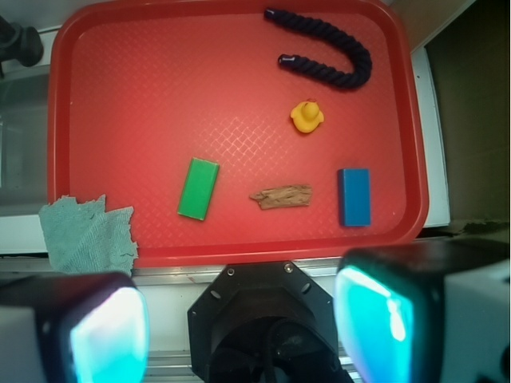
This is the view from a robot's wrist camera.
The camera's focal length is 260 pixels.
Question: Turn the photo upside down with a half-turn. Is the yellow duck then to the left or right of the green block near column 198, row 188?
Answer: left

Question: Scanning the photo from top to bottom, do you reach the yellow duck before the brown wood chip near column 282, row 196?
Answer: yes

